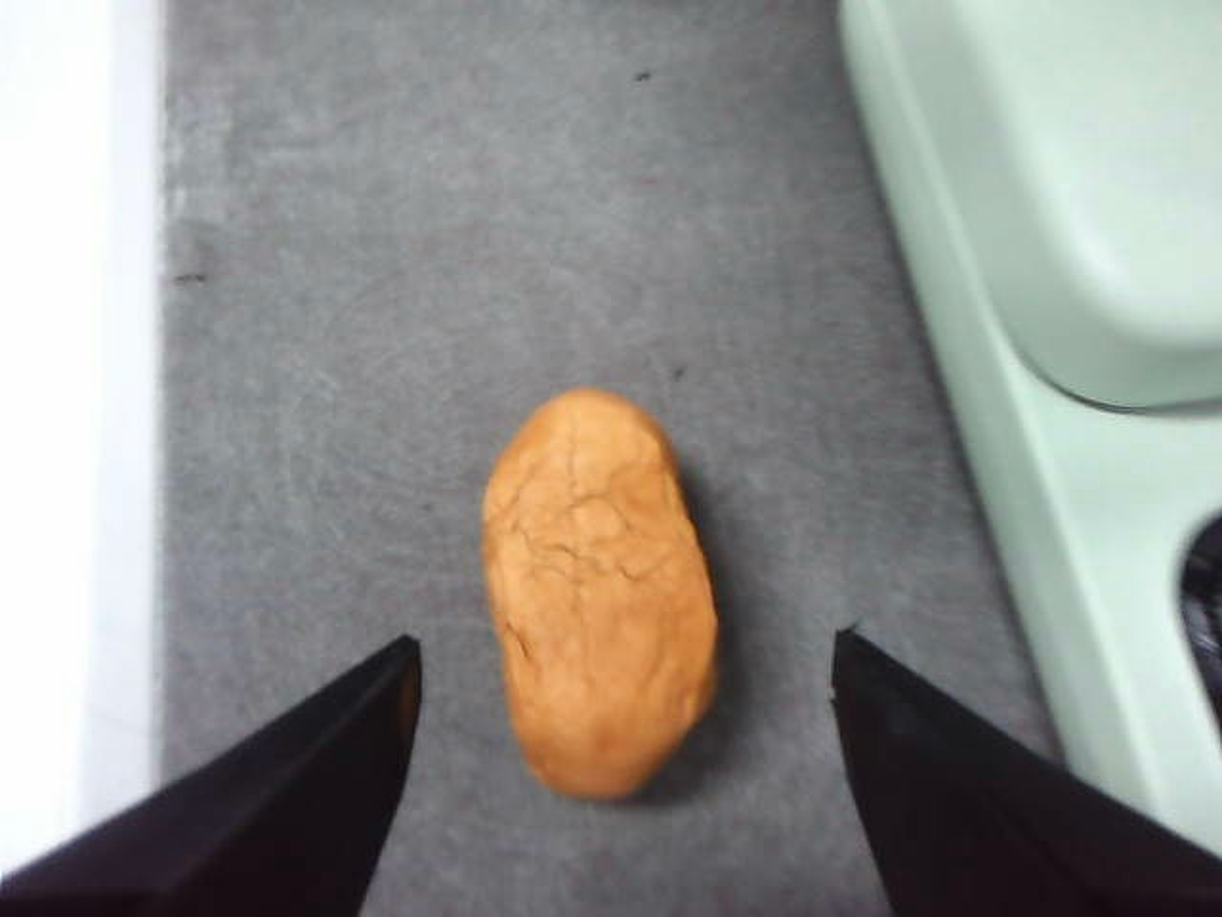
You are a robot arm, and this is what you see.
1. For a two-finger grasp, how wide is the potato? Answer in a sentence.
For the potato, the width is 1.9 inches.
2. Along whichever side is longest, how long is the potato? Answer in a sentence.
The longest visible dimension of the potato is 3.5 inches.
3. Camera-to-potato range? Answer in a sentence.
From the look of it, the potato is 7.2 inches from the camera.
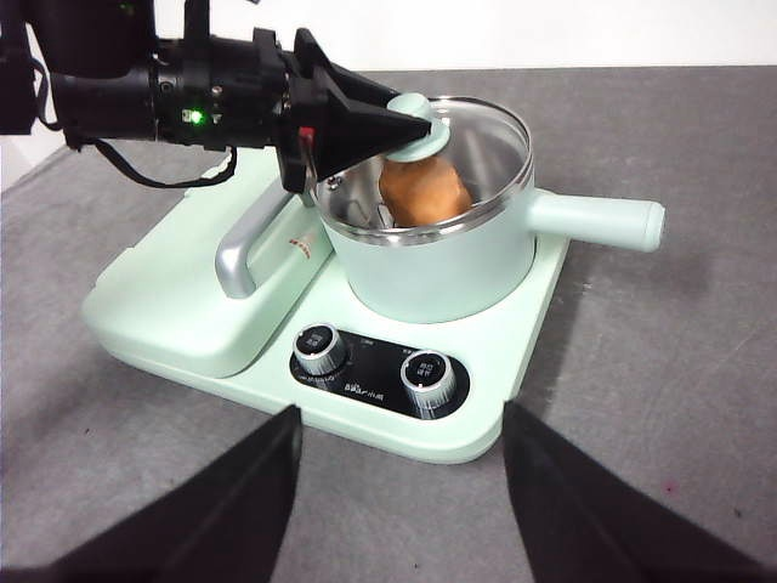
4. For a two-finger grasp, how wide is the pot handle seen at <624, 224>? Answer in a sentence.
For the pot handle seen at <624, 224>, the width is 1.1 inches.
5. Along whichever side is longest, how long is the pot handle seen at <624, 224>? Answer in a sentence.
The longest visible dimension of the pot handle seen at <624, 224> is 3.2 inches.
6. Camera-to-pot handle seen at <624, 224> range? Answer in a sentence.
From the look of it, the pot handle seen at <624, 224> is 13.4 inches from the camera.
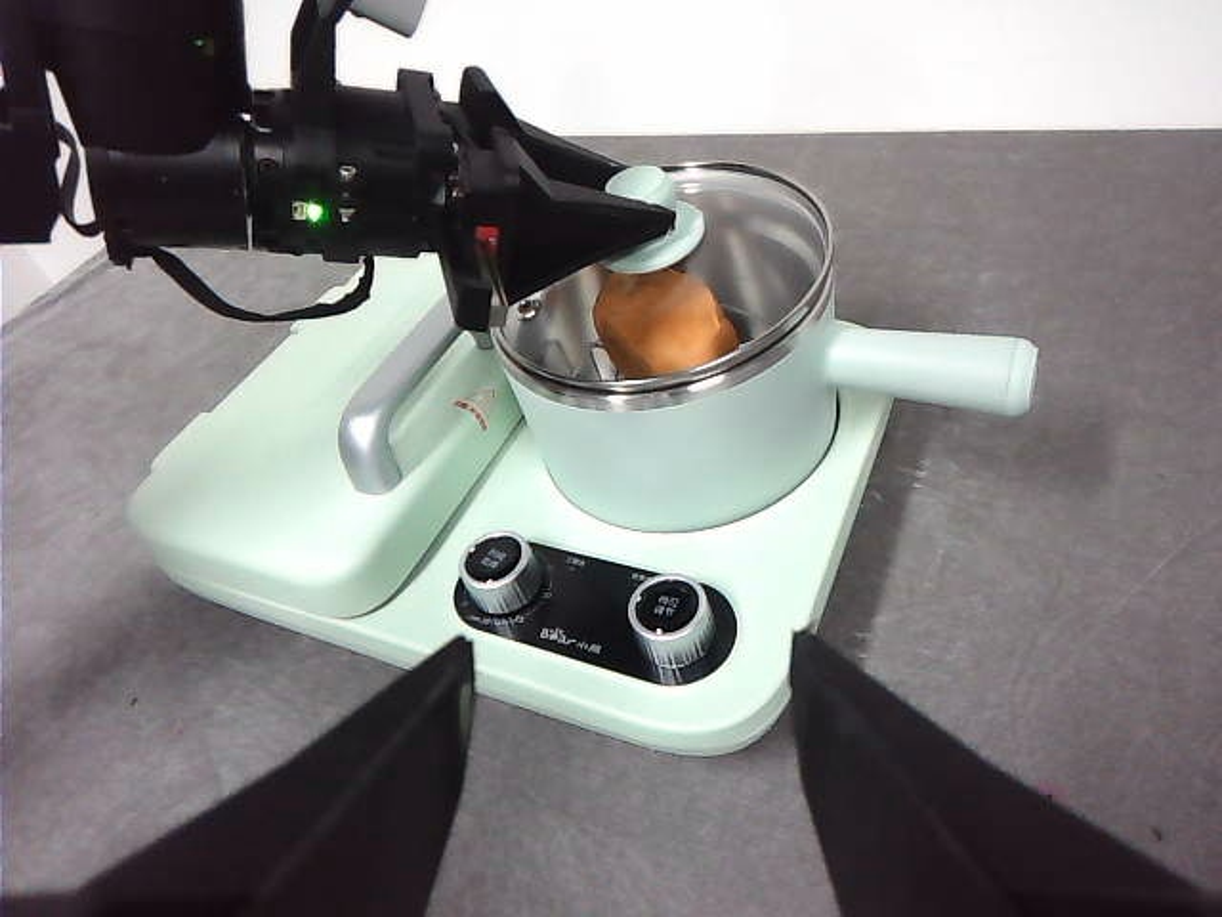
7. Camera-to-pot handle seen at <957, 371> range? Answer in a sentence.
From the look of it, the pot handle seen at <957, 371> is 13.6 inches from the camera.
